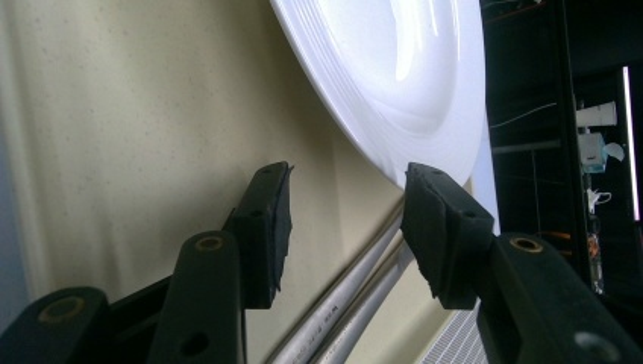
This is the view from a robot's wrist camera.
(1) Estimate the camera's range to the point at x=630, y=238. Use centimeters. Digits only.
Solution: 133
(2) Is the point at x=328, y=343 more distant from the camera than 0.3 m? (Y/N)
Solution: N.
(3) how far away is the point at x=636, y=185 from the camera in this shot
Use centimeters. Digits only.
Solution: 127
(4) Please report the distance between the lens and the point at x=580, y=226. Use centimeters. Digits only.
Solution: 103
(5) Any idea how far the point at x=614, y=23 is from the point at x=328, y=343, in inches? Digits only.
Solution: 66
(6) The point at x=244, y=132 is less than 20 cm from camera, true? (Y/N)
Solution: Y.
